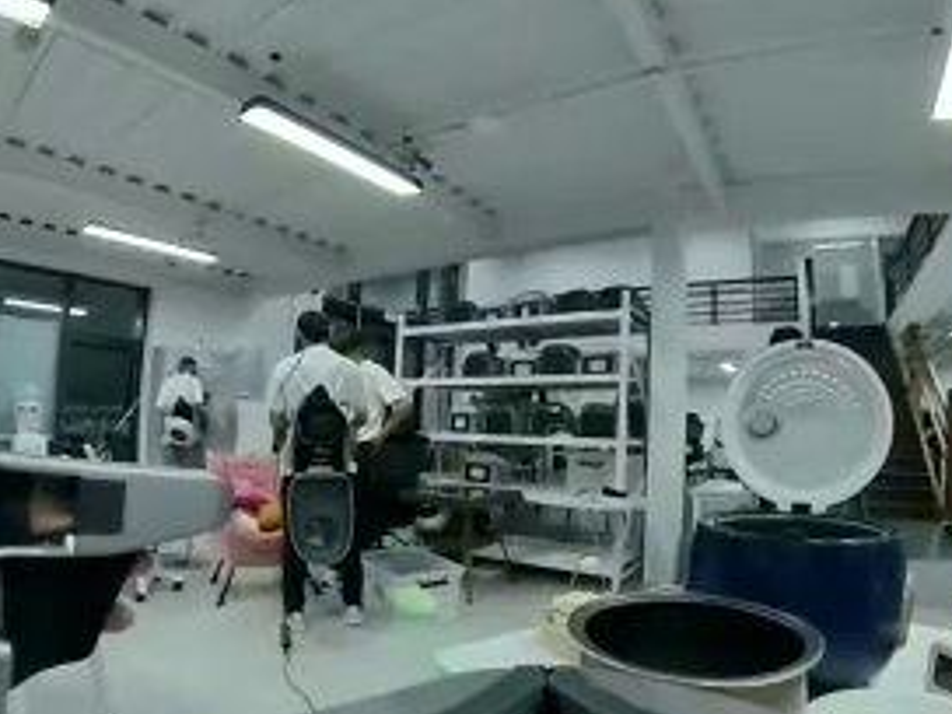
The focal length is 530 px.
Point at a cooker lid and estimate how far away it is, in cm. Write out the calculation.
Pixel: (803, 411)
Opposite edges: (722, 425), (890, 425)
Apparent span = 890 - 722 = 168 px
Actual span ≈ 26.3 cm
Depth = focal length · actual span / apparent span = 530 · 26.3 / 168 = 83.0 cm
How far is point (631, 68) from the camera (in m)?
2.344
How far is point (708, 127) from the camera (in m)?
2.802
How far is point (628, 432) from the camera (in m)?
3.314
